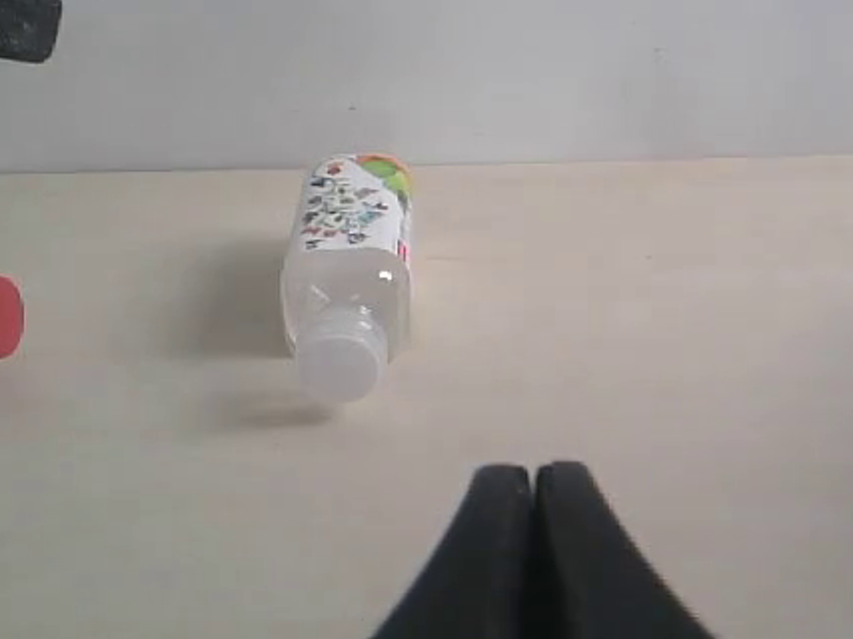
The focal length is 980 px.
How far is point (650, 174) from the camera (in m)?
0.685
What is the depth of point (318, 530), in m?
0.400
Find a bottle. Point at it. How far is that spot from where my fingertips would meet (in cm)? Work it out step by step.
Where the fingertips would meet: at (533, 538), depth ~ 12.0 cm
Bottle: at (348, 280), depth ~ 44.8 cm
Forward = object depth - fingertip depth = 44.8 - 12.0 = 32.8 cm
Right of the fingertips ~ -8.0 cm
Down from the fingertips ~ -2.5 cm
Total distance = sqrt(forward**2 + right**2 + down**2) = sqrt(32.8**2 + (-8.0)**2 + (-2.5)**2) = 33.9 cm
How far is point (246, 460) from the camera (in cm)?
43.7
